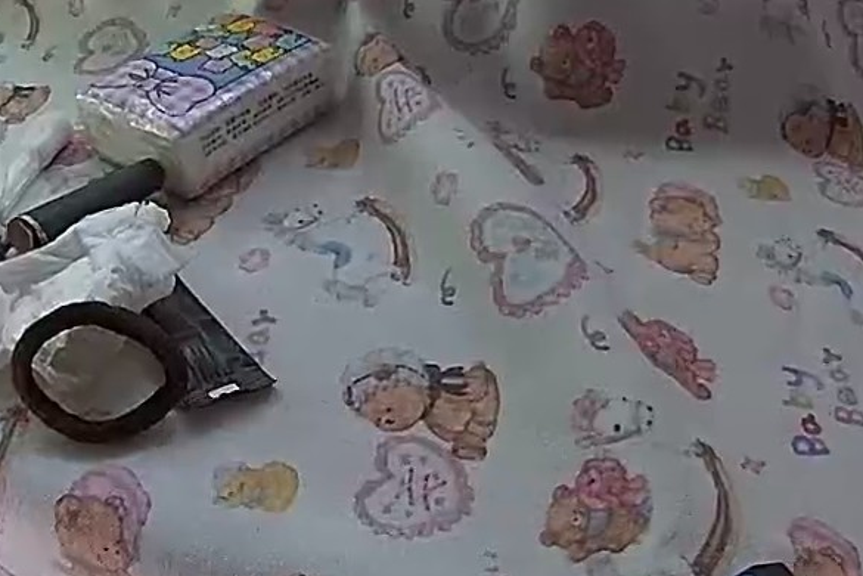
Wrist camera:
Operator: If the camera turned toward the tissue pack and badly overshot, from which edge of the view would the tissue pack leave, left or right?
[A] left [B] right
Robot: [B]
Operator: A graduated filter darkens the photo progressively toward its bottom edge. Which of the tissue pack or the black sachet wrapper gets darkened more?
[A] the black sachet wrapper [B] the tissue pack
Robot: [A]
